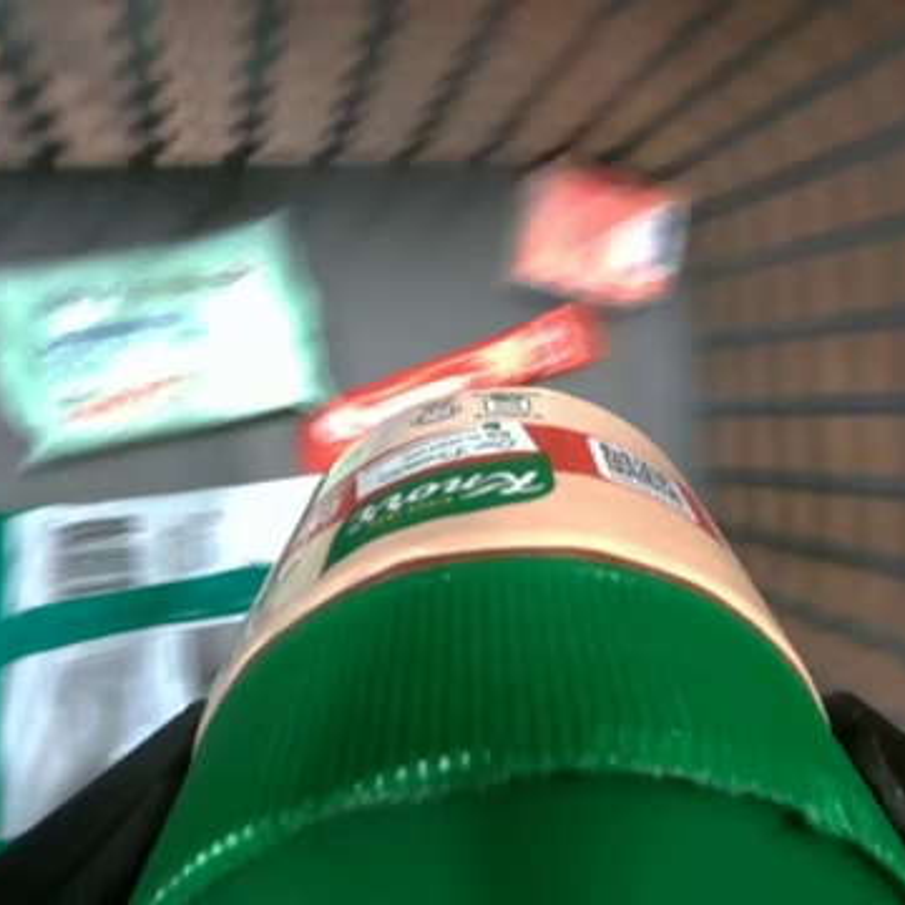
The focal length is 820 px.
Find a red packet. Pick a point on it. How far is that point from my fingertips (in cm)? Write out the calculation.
Where the fingertips would meet: at (525, 742), depth: about 9.5 cm
Red packet: at (549, 348), depth: about 39.3 cm
Ahead = object depth - fingertip depth = 39.3 - 9.5 = 29.8 cm
Right of the fingertips: about 0.8 cm
Down from the fingertips: about -8.4 cm
Total distance = sqrt(ahead^2 + right^2 + down^2) = sqrt(29.8^2 + 0.8^2 + (-8.4)^2) = 31.0 cm
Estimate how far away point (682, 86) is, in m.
0.320
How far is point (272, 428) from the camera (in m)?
0.355
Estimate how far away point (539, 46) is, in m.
0.273
